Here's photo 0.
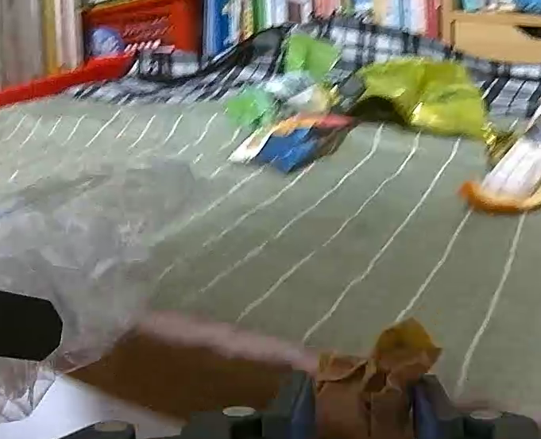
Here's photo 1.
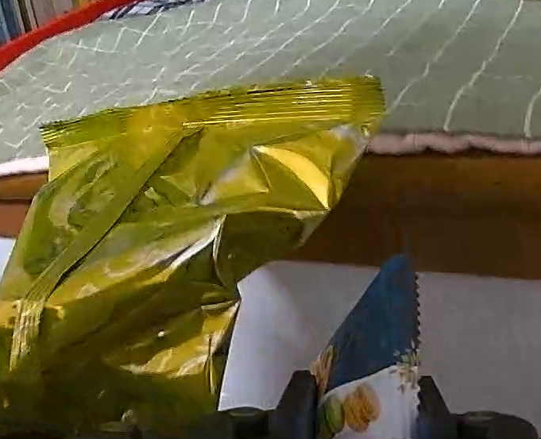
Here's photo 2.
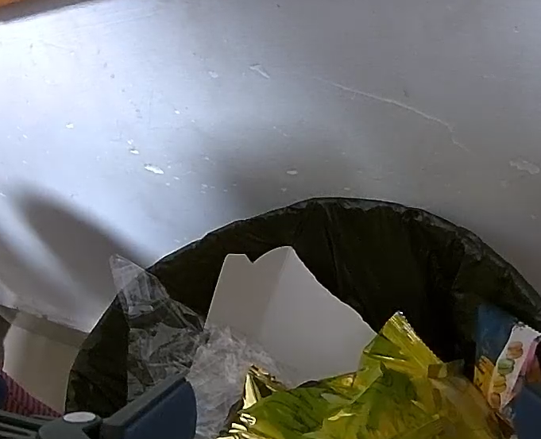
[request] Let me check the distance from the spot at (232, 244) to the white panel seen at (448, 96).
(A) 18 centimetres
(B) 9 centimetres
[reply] A
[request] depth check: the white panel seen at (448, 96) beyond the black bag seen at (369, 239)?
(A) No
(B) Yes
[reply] A
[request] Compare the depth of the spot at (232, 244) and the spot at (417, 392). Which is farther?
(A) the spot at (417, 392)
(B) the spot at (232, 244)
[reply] B
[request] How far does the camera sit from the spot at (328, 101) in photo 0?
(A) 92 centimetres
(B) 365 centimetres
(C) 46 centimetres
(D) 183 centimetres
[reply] C
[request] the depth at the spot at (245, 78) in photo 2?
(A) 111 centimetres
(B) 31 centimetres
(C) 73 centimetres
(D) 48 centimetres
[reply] B
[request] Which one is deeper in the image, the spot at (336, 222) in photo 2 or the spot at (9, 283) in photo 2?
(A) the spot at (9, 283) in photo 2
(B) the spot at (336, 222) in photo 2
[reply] A
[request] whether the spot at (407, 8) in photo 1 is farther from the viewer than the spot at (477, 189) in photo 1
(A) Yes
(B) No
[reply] A
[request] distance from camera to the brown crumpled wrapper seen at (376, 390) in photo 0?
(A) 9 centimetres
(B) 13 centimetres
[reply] B
